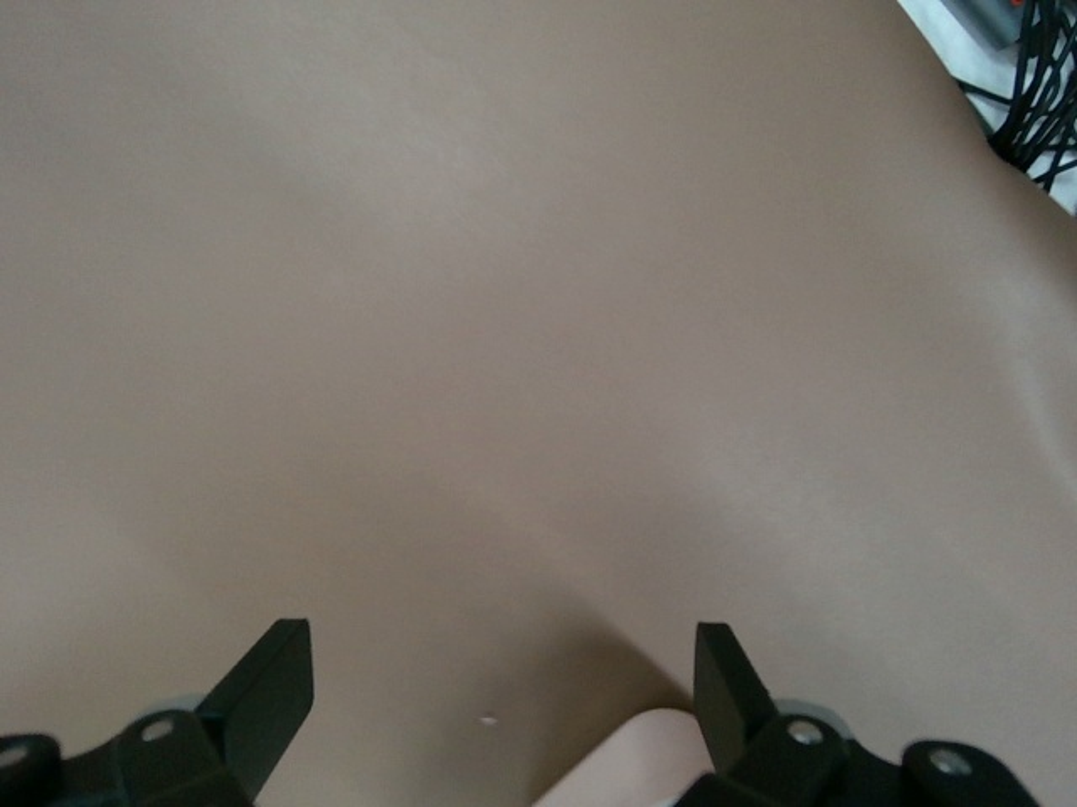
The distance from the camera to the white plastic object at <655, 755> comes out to 0.462 m.
